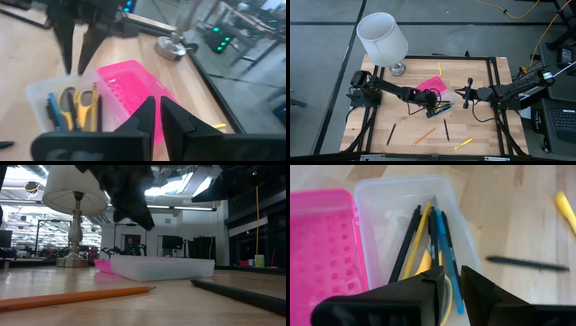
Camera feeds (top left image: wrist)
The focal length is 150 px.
fingertip distance (the box at 40,91) ... 0.26 meters
